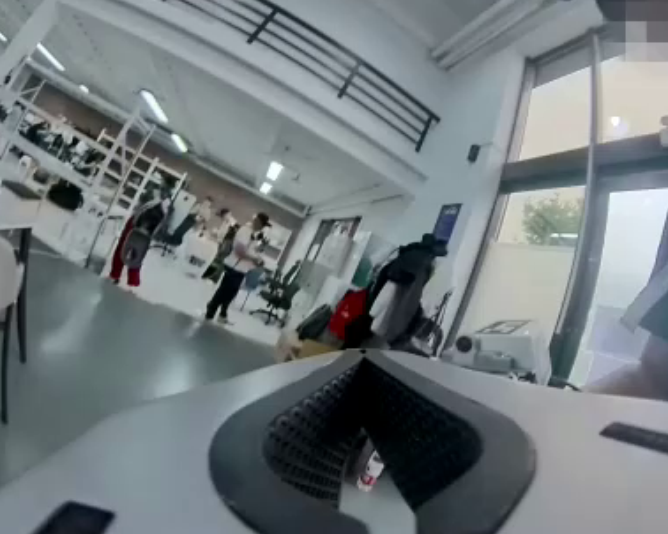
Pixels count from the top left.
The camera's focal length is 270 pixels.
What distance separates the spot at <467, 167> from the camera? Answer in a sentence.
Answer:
Seen from the camera, the spot at <467, 167> lies at a depth of 246.6 cm.
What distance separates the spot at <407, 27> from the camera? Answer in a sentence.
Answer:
Seen from the camera, the spot at <407, 27> lies at a depth of 303.9 cm.
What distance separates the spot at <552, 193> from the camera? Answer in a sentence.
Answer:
Seen from the camera, the spot at <552, 193> lies at a depth of 183.0 cm.
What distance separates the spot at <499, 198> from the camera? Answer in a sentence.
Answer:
Seen from the camera, the spot at <499, 198> lies at a depth of 228.3 cm.
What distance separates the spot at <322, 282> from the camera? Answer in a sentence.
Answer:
Seen from the camera, the spot at <322, 282> lies at a depth of 359.4 cm.
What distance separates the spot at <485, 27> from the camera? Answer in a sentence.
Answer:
Seen from the camera, the spot at <485, 27> lies at a depth of 229.2 cm.
